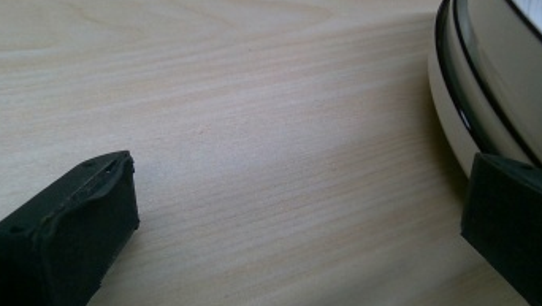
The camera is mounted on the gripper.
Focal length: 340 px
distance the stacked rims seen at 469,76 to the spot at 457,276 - 7.1 centimetres
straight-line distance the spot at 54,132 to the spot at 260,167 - 7.1 centimetres
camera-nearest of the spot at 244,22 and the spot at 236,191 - the spot at 236,191
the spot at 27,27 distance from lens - 12.8 centimetres
